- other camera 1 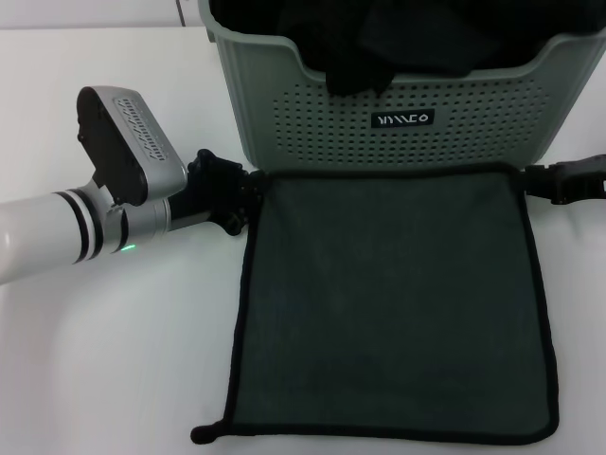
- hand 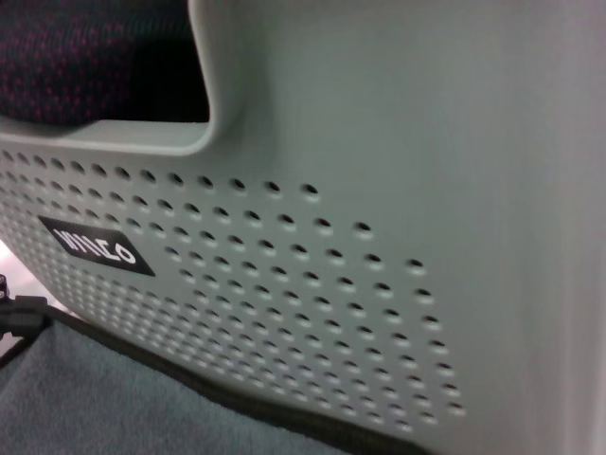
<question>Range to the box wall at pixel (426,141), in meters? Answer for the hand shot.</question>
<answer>Close to 0.106 meters.</answer>
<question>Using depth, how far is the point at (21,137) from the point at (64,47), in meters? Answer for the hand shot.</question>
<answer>0.034 meters</answer>
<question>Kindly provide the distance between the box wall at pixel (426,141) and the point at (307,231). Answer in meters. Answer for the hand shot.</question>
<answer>Straight line: 0.048 meters.</answer>
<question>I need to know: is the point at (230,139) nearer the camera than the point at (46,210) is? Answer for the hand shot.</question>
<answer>Yep.</answer>
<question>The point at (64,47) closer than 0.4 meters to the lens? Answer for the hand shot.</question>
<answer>Yep.</answer>
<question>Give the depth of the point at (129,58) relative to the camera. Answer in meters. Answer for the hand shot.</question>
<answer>0.144 meters.</answer>
